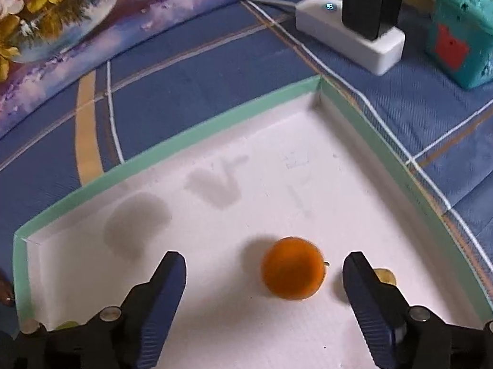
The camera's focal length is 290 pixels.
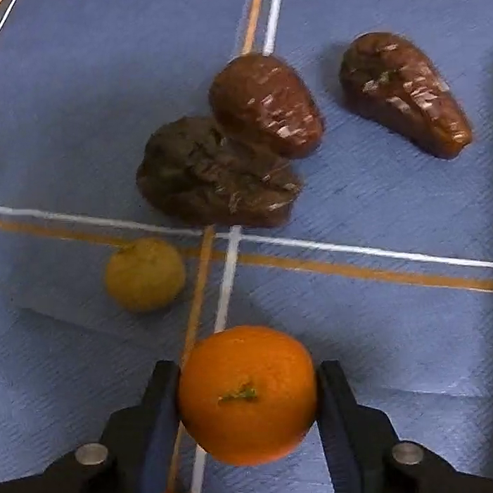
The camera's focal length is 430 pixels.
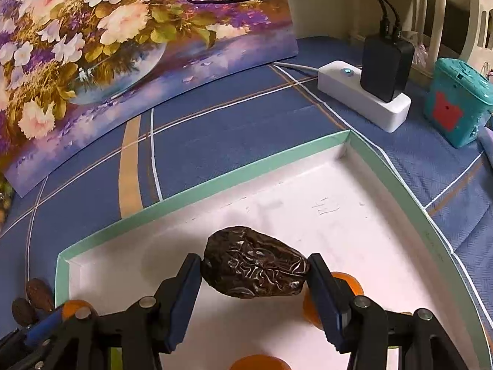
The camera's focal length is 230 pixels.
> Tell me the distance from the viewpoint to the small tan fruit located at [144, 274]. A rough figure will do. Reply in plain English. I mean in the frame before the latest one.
Roughly 14 centimetres.
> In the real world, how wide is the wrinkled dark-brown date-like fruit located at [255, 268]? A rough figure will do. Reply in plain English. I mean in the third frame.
Close to 3 centimetres.
